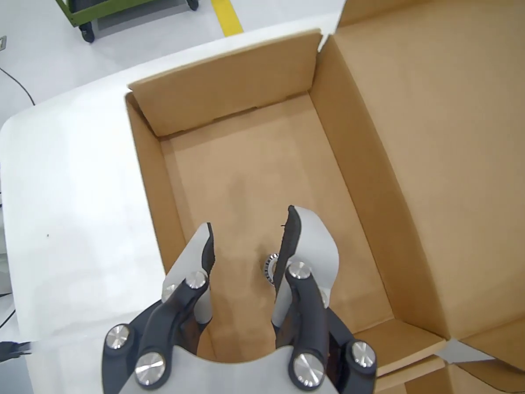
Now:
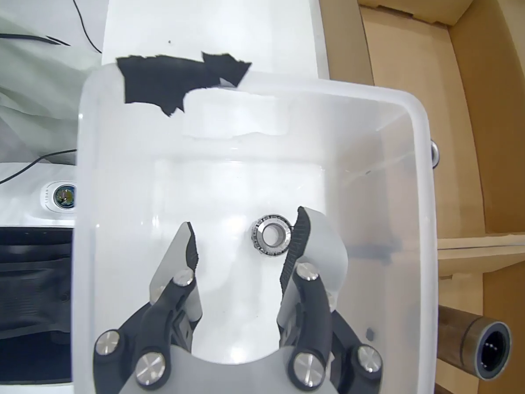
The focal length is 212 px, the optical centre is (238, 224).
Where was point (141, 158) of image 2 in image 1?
[47, 341]
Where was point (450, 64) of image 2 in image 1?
[314, 139]
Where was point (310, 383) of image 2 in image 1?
on the gripper
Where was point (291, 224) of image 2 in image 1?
hidden
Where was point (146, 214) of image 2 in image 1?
[61, 382]
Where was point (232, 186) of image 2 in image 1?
hidden
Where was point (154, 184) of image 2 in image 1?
[60, 358]
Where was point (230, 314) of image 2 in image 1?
out of view
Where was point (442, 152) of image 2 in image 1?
hidden
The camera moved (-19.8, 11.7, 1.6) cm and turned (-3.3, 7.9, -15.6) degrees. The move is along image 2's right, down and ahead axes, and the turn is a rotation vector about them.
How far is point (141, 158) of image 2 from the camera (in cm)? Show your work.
In image 1: (47, 341)
Lens distortion: too large to triangulate
Estimated depth ≈ 19.4 cm
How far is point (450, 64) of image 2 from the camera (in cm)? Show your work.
In image 1: (314, 139)
Lens distortion: too large to triangulate
Estimated depth ≈ 24.3 cm
